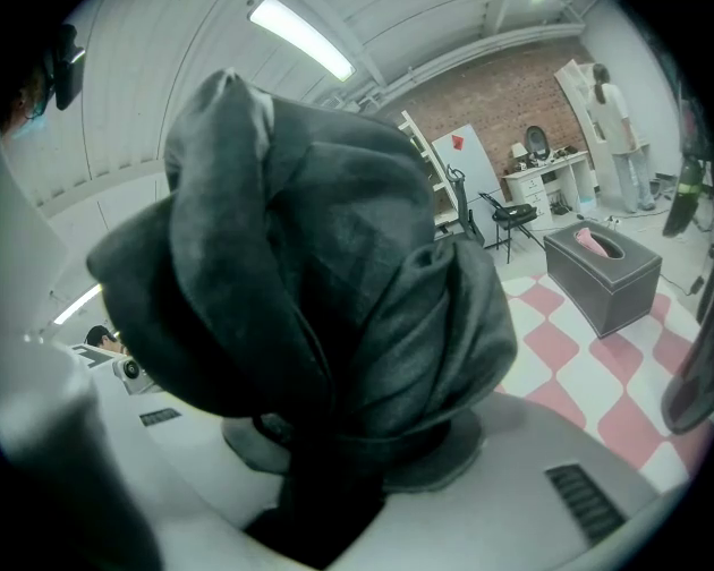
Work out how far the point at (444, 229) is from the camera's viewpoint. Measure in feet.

Around 6.1 feet.

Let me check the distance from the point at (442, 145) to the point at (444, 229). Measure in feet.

About 3.4 feet.

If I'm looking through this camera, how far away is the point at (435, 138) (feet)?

Roughly 6.5 feet from the viewpoint.

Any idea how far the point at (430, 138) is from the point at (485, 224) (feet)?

Approximately 5.1 feet.

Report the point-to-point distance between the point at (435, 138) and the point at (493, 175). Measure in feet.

3.6 feet

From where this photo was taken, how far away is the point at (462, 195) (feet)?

4.3 feet or so.

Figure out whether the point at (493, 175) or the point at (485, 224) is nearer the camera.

The point at (493, 175) is closest.

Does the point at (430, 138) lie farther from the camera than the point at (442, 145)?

yes

